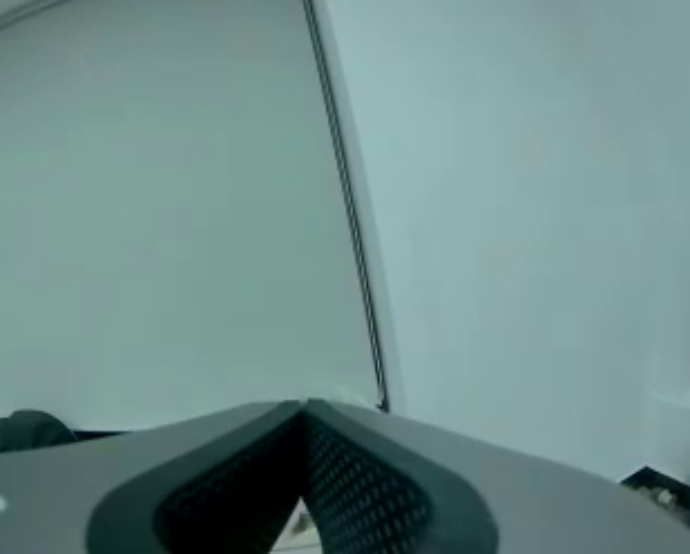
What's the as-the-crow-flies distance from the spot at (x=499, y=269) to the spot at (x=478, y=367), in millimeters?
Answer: 280 mm
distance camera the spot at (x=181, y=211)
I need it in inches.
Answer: 41 in
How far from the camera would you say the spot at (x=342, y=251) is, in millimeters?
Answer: 1096 mm
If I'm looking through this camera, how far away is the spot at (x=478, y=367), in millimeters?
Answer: 922 mm
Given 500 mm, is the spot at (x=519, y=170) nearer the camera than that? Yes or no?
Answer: no
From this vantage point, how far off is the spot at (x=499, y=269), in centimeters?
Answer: 94 cm
